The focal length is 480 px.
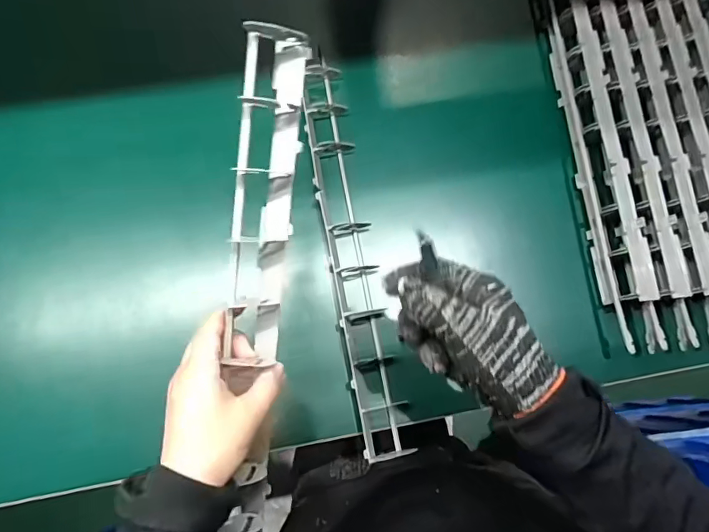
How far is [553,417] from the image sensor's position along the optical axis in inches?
11.85

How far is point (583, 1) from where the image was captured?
54.2 cm

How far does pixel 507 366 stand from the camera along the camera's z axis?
0.306 metres

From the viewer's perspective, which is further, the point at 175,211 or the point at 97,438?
the point at 175,211

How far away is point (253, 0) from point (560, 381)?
0.726m

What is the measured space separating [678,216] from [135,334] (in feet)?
2.325

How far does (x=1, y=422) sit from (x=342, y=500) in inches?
16.06

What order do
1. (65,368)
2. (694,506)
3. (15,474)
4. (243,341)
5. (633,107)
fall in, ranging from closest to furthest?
(694,506), (243,341), (633,107), (15,474), (65,368)

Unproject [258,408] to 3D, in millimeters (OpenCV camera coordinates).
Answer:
(-69, 102, 343)

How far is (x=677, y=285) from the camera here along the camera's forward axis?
47.4cm

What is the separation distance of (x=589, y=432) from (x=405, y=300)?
5.44 inches

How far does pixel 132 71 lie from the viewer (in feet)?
2.368

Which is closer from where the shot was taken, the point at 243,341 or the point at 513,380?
the point at 513,380

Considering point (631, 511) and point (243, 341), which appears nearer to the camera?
point (631, 511)

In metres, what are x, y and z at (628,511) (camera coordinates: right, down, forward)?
(0.168, 0.151, 0.294)

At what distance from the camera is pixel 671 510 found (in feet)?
0.949

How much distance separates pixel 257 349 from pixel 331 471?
0.239 meters

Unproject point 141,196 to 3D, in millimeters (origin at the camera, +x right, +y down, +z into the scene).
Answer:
(-328, -107, 739)

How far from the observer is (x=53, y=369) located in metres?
0.622

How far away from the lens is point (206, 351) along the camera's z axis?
33.8cm

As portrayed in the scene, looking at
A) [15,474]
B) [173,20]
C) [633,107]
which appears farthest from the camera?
[173,20]

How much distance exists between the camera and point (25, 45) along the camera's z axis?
24.42 inches

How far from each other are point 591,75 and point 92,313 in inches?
27.57
